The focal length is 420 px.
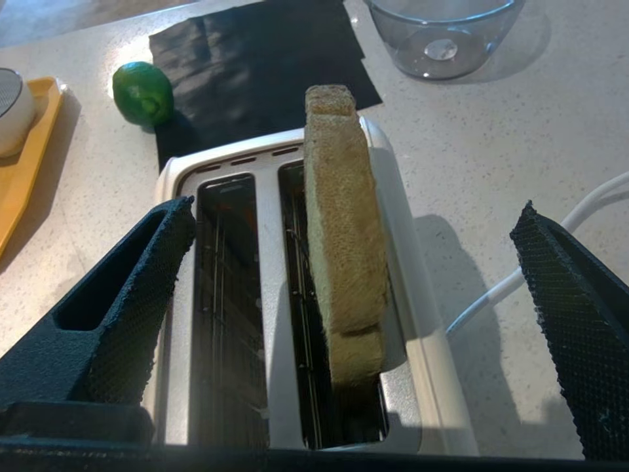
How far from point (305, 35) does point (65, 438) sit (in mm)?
542

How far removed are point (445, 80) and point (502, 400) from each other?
31.7 cm

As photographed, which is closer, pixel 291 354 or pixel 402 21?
pixel 291 354

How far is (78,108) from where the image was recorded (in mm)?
531

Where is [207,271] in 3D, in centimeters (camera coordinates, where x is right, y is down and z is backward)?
(-4.9, 1.6, -19.3)

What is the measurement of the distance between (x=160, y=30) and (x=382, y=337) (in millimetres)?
608

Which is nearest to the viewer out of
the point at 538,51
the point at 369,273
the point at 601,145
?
the point at 369,273

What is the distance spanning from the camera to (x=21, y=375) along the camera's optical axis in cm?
6.7

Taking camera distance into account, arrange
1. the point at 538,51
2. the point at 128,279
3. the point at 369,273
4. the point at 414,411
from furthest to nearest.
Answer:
1. the point at 538,51
2. the point at 414,411
3. the point at 369,273
4. the point at 128,279

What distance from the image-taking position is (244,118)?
467mm

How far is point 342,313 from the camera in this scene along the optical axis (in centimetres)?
11.6

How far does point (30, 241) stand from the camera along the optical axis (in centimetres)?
42.9

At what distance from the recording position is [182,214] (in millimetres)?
118

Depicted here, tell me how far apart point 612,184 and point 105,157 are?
49.9 centimetres

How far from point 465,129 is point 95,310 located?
391 mm

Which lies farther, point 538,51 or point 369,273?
point 538,51

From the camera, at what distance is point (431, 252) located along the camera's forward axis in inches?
13.74

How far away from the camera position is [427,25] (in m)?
0.369

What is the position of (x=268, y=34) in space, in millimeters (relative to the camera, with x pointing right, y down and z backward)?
(-59, -257, -540)

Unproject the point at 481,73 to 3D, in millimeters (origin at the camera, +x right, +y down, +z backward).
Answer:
(174, -169, -440)

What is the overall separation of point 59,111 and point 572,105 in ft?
1.825

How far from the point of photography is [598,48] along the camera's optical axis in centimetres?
43.2

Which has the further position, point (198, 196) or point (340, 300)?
point (198, 196)
